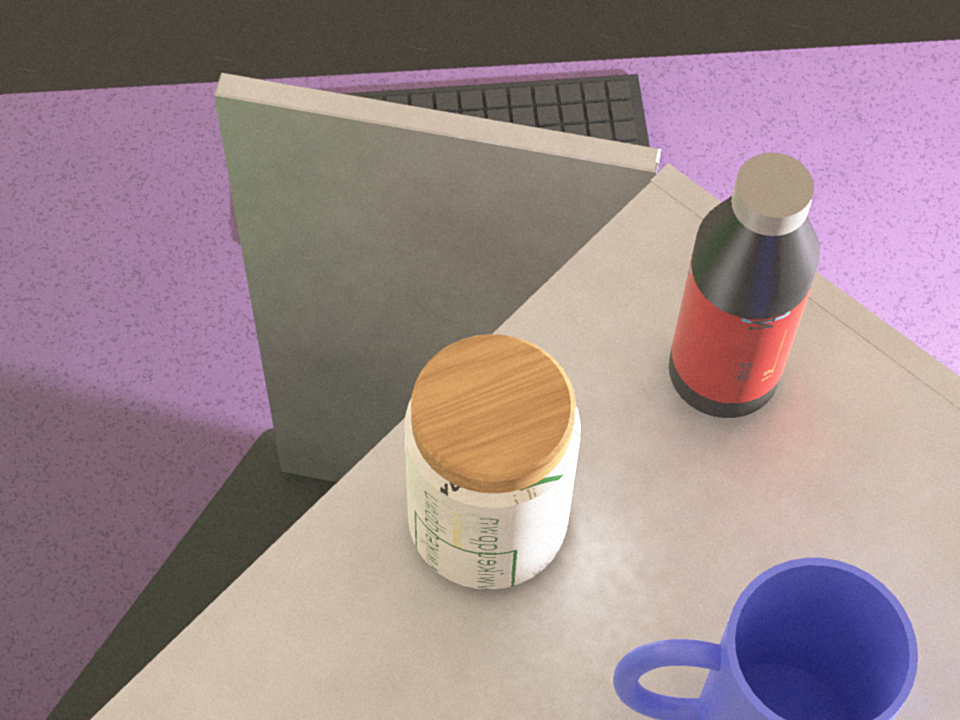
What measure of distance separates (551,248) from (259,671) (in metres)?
0.304

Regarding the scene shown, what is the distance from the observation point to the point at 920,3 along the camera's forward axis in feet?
7.903

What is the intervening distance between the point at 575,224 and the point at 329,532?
23.5cm

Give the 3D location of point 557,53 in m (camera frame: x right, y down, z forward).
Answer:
(0.097, -0.384, 2.361)

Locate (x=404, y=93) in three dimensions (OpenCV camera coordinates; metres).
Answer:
(-0.058, -0.205, 1.451)

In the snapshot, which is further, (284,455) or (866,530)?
(284,455)

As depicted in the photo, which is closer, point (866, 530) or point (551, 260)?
point (866, 530)

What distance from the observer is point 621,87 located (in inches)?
57.23

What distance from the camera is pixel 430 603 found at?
0.800 metres

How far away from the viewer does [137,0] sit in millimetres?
2390

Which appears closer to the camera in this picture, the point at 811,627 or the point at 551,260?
the point at 811,627

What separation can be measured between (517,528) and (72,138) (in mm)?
806

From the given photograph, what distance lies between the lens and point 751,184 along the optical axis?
725 millimetres

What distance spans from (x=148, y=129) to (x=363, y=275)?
46.0 cm

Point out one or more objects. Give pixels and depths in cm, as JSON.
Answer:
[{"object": "jar", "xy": [490, 460], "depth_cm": 71.0}]

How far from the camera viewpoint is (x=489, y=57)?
2.356m

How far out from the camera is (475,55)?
2357 millimetres

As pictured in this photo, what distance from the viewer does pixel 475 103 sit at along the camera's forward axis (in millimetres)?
1444
